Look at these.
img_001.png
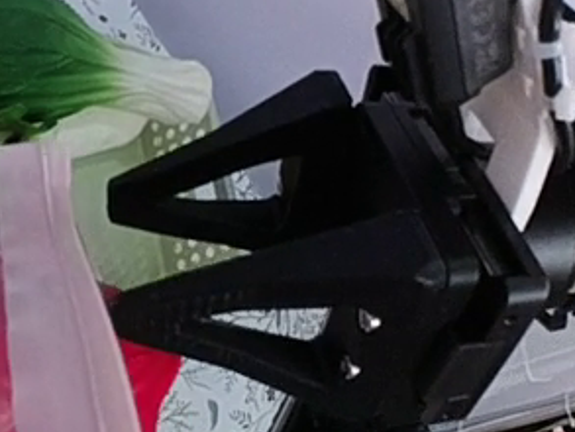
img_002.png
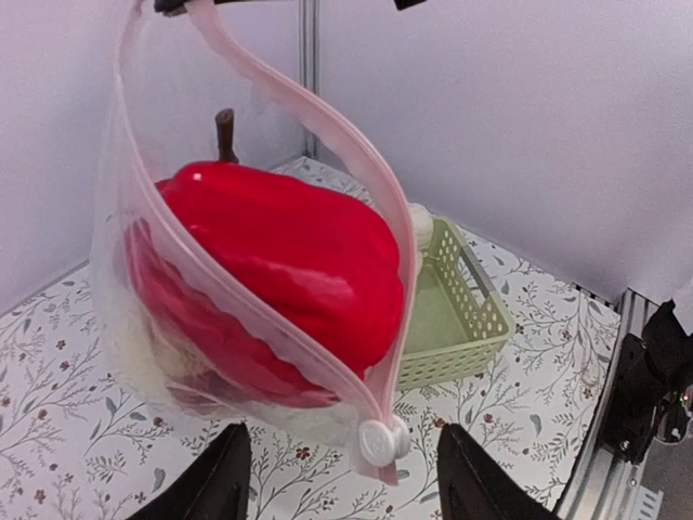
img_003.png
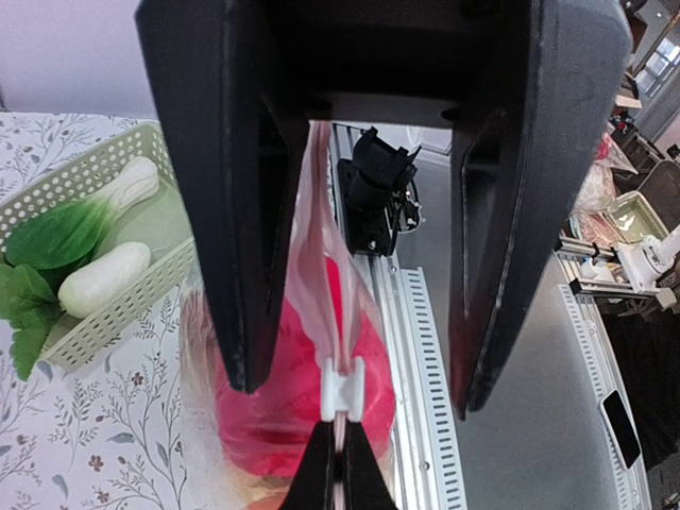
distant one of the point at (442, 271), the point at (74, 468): the point at (442, 271)
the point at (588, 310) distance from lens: 62 centimeters
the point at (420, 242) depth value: 57 centimeters
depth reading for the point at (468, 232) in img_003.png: 8 centimeters
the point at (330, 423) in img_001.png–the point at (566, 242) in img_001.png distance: 50 centimeters
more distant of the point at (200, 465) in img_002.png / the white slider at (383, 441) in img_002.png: the white slider at (383, 441) in img_002.png
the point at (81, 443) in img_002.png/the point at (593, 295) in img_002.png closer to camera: the point at (81, 443) in img_002.png
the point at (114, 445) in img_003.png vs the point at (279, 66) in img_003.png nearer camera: the point at (279, 66) in img_003.png
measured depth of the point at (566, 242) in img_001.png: 19 centimeters
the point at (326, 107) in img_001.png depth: 20 centimeters
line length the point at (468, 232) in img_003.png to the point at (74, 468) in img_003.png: 41 centimeters
